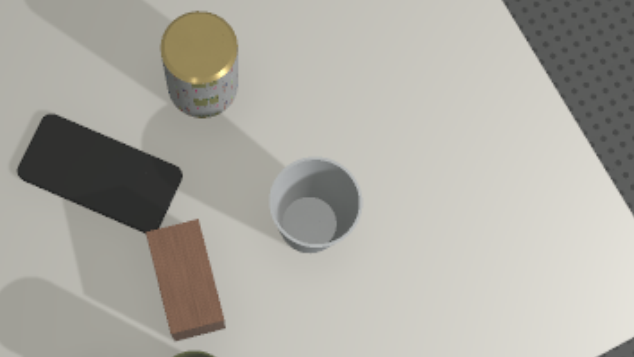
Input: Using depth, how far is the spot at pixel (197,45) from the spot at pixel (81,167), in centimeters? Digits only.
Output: 18.4
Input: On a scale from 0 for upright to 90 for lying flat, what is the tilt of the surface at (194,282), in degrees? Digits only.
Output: 90
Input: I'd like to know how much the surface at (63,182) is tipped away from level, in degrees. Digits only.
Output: 0
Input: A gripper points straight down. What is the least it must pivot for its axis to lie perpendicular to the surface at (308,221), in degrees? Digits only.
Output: 0
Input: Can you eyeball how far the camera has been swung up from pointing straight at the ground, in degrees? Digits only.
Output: 16
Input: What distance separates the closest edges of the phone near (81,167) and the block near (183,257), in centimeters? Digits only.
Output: 1.1
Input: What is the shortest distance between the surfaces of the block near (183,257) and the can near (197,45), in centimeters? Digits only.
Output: 12.2
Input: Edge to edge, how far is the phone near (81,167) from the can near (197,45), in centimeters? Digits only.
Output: 5.5
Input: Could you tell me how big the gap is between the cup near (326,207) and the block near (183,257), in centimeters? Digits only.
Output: 6.9
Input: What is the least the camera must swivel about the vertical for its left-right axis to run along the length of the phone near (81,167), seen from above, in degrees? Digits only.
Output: 23
